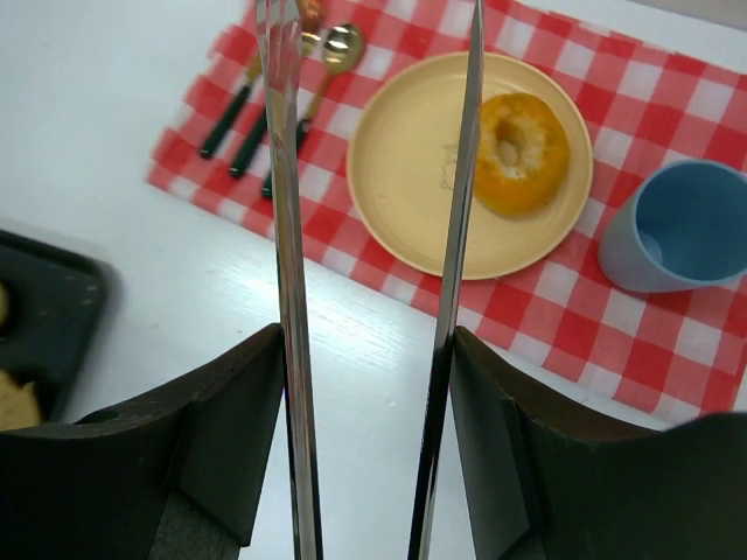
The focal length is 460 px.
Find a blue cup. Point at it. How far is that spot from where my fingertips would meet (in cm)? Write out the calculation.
Where the fingertips would meet: pixel (365, 335), depth ≈ 14.9 cm
Blue cup: pixel (683, 228), depth ≈ 32.5 cm
Forward = object depth - fingertip depth = 32.5 - 14.9 = 17.6 cm
Right of the fingertips ≈ 22.1 cm
Down from the fingertips ≈ -5.4 cm
Straight-line distance = √(forward² + right² + down²) = √(17.6² + 22.1² + (-5.4)²) = 28.8 cm
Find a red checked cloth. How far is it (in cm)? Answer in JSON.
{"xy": [607, 338], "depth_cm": 35.4}
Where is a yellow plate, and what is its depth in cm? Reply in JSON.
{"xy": [397, 198], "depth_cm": 39.4}
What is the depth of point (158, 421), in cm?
7.1
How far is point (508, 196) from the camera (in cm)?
35.5
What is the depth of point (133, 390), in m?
0.404
